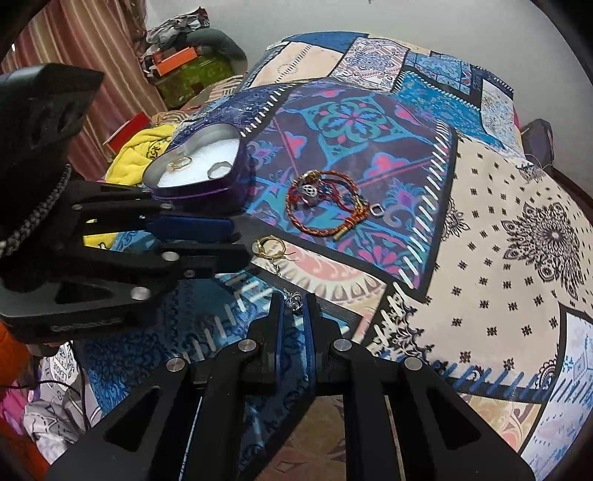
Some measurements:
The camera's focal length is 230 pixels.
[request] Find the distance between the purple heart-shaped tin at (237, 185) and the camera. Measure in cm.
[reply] 16 cm
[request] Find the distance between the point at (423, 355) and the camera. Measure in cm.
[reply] 10 cm
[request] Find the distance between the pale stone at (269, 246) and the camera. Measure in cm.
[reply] 16 cm
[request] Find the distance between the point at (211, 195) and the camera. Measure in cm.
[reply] 16 cm
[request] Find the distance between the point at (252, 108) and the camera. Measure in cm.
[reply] 25 cm
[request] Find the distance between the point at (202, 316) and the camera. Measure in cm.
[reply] 13 cm
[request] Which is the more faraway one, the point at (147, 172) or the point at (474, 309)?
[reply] The point at (147, 172)
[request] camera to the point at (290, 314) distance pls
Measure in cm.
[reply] 13 cm
